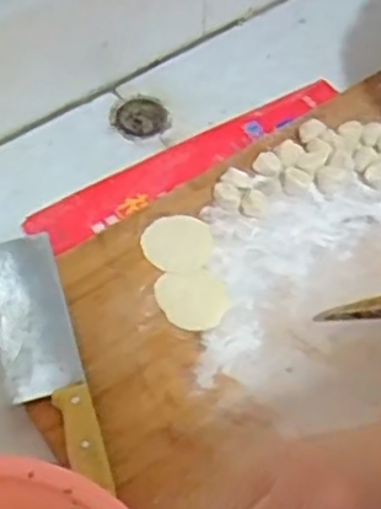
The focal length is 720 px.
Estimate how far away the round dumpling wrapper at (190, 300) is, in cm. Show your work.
Opposite edges: (156, 300), (228, 300)
Physical size ≈ 6.9 cm
Size in the image = 228 - 156 = 72 px
Distance = focal length * physical size / size in the image = 720 * 6.9 / 72 = 69.0 cm
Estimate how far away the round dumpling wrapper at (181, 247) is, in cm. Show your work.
Opposite edges: (139, 243), (213, 243)
Physical size ≈ 7.4 cm
Size in the image = 213 - 139 = 74 px
Distance = focal length * physical size / size in the image = 720 * 7.4 / 74 = 72.0 cm
